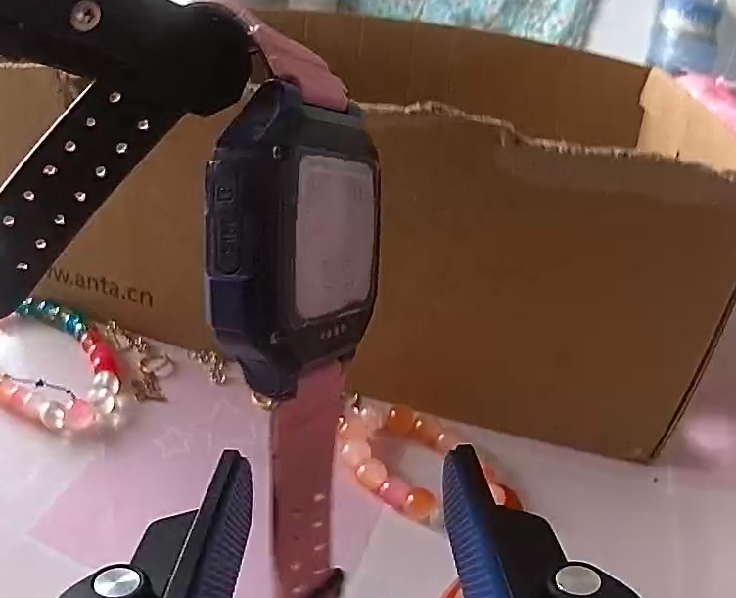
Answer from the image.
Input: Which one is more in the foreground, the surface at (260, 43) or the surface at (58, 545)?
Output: The surface at (260, 43)
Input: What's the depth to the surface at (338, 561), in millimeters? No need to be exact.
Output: 163 mm
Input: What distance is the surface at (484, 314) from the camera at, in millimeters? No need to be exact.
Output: 192 mm
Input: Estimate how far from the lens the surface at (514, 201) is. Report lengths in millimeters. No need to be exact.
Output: 169 mm
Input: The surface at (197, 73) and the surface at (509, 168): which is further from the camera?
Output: The surface at (509, 168)
